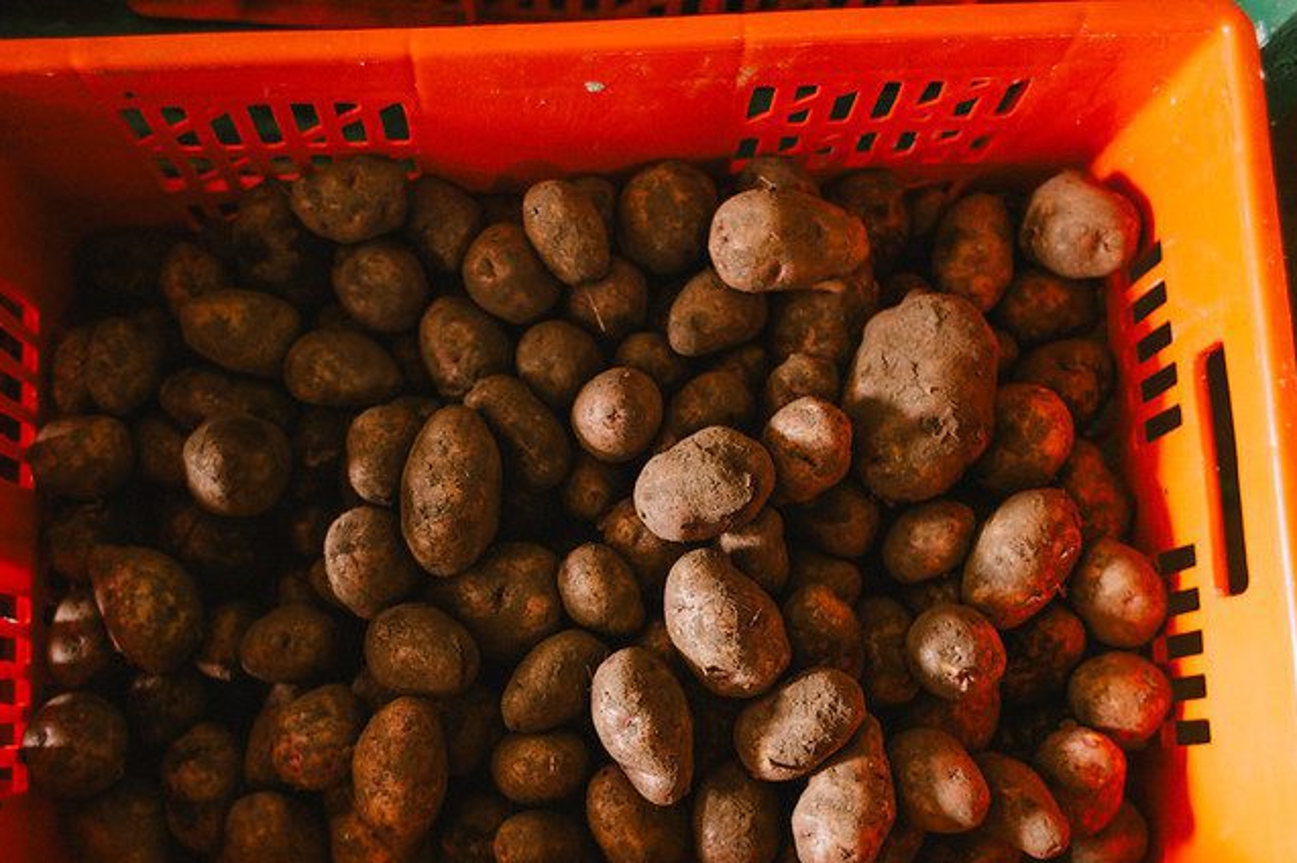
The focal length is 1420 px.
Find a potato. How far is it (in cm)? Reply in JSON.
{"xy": [921, 395], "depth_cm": 64.7}
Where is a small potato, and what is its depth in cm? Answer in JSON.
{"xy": [784, 241], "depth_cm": 65.2}
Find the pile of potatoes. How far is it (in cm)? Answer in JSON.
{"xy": [591, 540], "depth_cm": 69.9}
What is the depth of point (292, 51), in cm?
62.3
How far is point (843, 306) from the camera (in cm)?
68.8
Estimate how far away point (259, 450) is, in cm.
66.7
